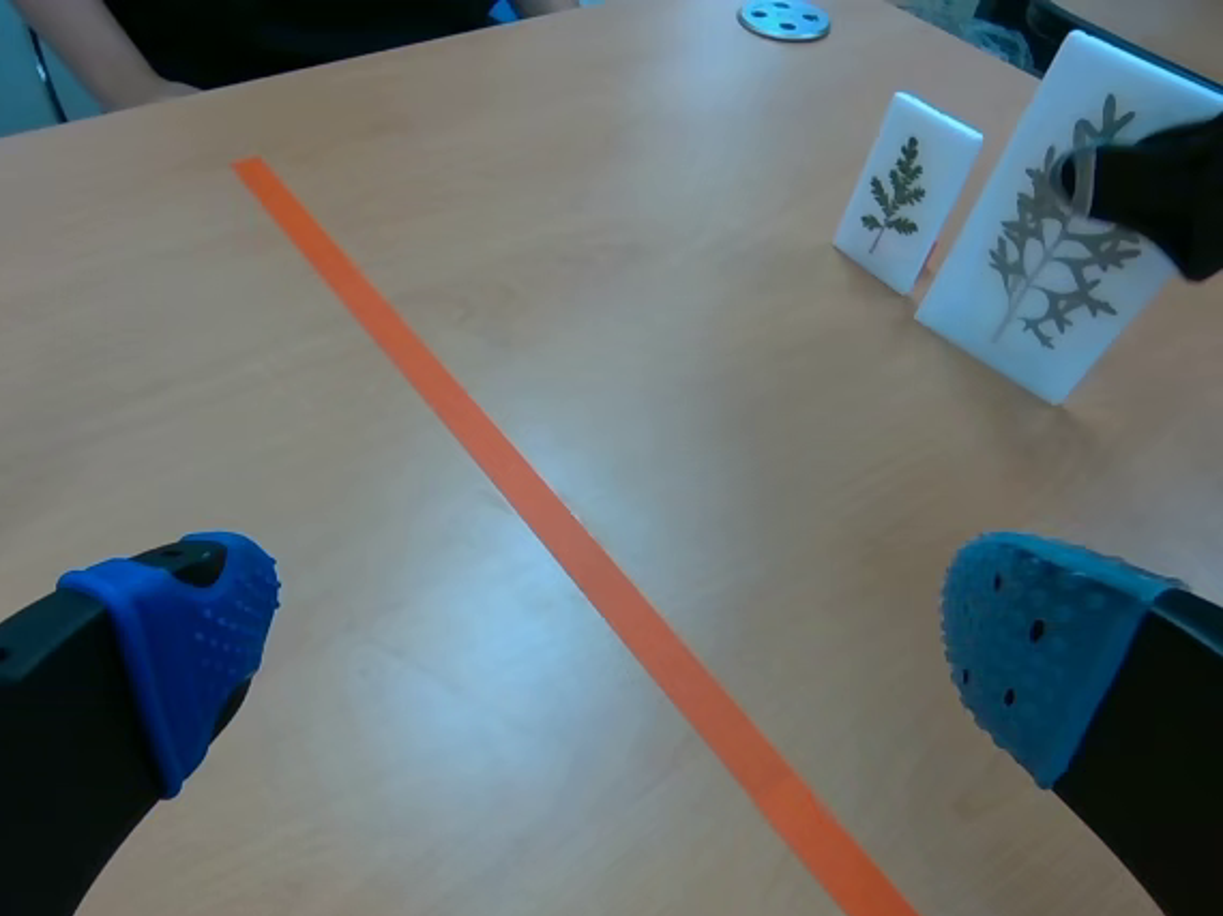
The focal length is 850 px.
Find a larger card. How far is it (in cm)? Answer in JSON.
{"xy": [1052, 226], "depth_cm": 39.1}
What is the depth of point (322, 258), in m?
0.449
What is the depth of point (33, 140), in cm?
49.7
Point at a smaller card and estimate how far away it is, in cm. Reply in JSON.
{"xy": [902, 191], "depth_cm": 45.4}
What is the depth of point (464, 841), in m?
0.280
